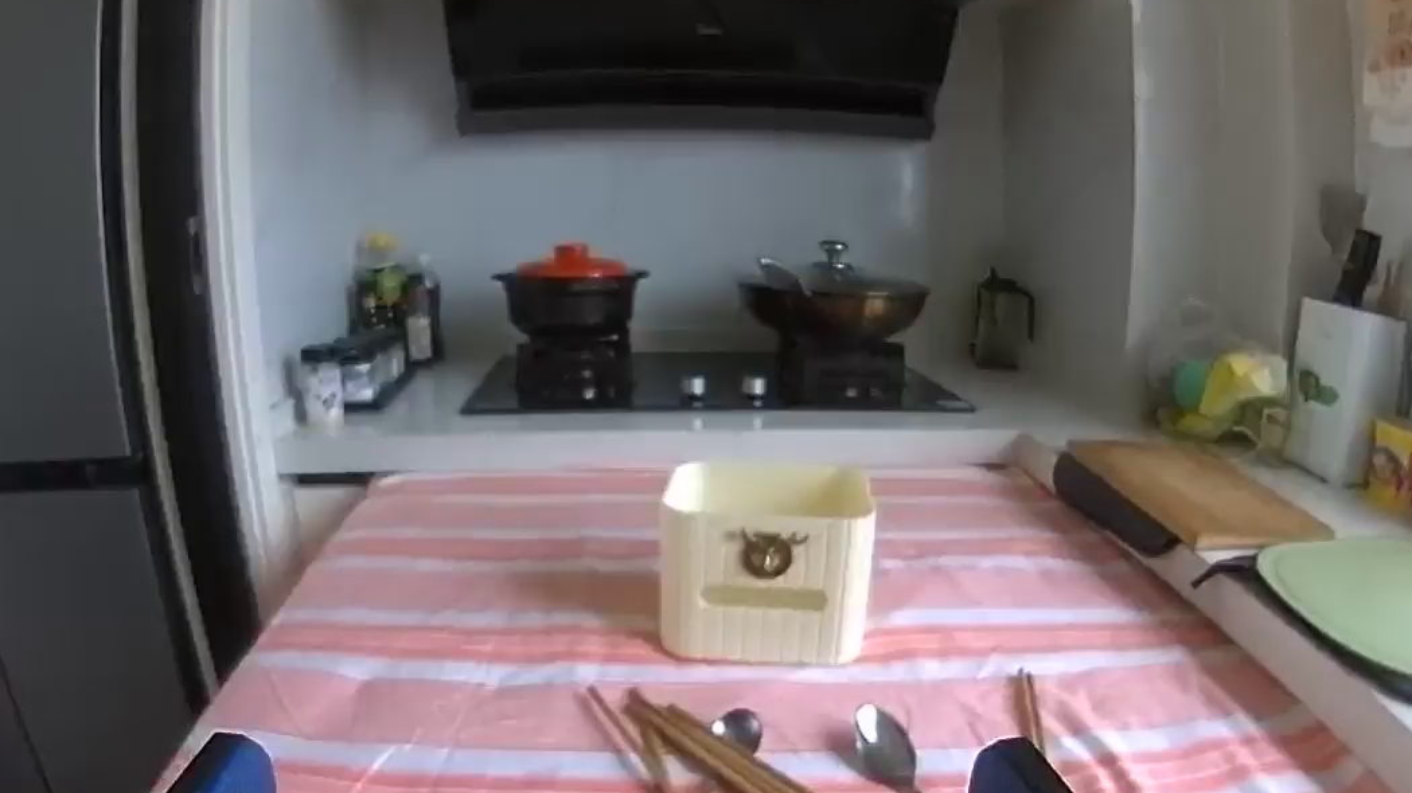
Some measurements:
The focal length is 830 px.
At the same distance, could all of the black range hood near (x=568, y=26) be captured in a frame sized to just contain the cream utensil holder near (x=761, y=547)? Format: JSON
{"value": "no"}
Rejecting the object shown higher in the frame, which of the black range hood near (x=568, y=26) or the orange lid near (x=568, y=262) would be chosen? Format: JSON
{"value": "the orange lid"}
